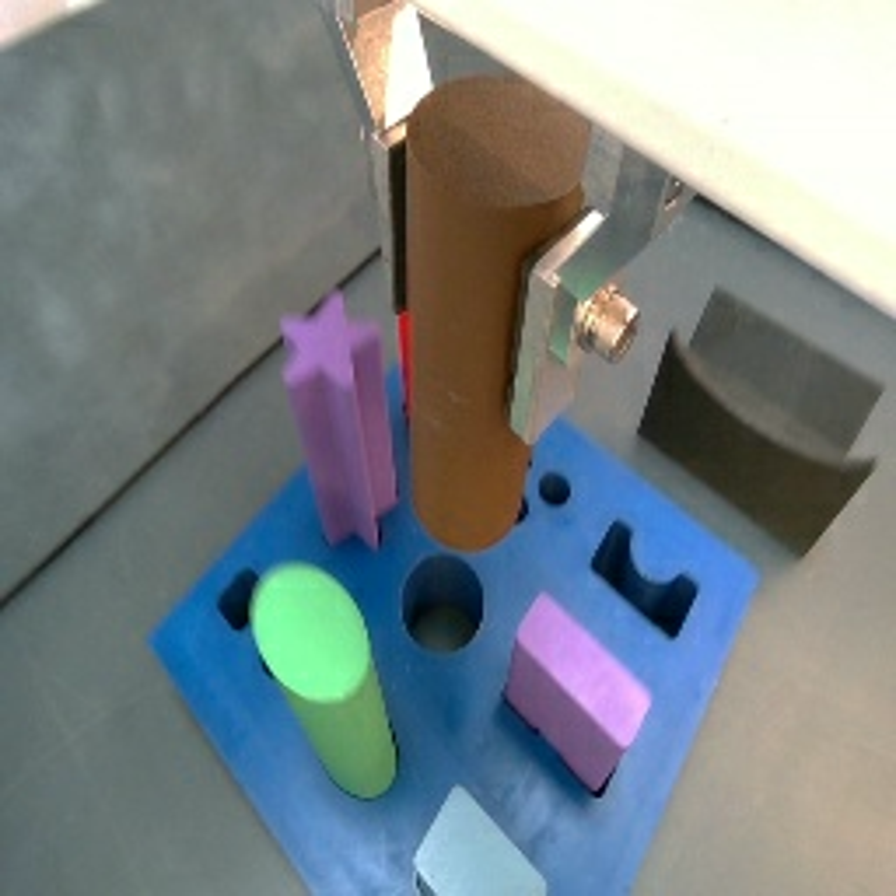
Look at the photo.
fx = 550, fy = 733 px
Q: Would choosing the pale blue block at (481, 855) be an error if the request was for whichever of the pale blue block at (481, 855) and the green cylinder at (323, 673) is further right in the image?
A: No
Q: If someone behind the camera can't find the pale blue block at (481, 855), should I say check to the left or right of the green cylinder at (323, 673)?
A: Right
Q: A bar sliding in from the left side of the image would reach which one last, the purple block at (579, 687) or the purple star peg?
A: The purple block
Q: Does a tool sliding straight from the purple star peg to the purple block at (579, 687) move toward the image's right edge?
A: Yes
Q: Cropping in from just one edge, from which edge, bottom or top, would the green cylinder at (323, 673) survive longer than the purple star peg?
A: Top
